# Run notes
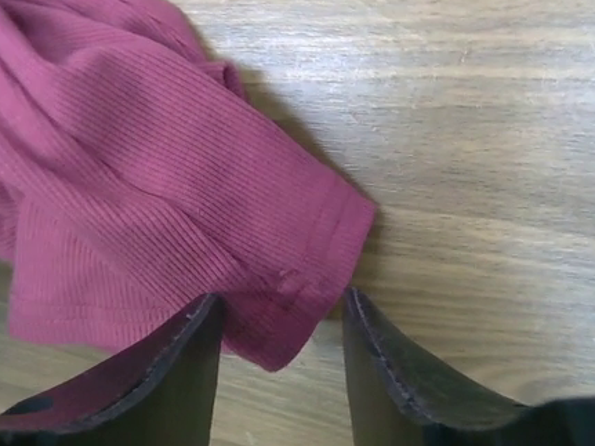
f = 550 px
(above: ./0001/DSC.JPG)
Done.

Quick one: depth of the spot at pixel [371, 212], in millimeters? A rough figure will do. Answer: 164 mm
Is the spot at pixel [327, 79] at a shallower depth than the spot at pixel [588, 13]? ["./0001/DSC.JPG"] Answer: no
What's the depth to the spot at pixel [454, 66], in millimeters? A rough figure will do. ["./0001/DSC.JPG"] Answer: 155 mm
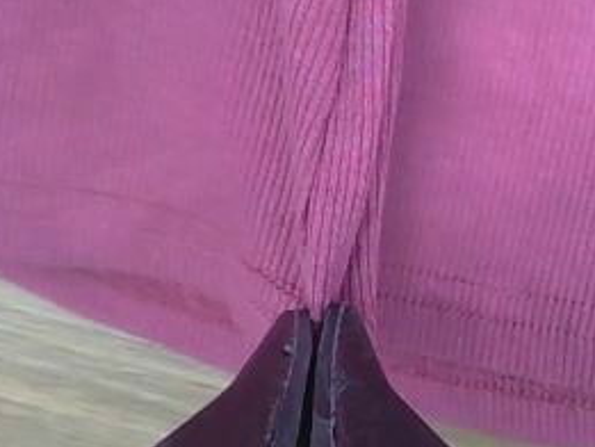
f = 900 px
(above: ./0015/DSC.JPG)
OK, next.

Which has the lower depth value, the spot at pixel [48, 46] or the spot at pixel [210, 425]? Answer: the spot at pixel [210, 425]
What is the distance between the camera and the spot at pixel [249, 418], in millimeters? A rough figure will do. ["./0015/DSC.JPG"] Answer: 97 mm
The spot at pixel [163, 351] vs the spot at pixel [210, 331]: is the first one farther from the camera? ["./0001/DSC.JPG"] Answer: no
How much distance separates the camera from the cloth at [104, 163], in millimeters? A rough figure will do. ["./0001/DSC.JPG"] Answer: 152 mm
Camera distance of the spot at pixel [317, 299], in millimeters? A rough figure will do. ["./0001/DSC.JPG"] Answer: 158 mm
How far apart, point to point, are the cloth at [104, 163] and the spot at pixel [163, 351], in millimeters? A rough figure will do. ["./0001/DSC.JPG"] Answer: 72 mm
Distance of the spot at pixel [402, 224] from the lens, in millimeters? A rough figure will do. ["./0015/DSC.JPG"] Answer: 172 mm
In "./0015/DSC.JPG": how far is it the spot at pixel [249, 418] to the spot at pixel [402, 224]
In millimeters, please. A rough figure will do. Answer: 81 mm
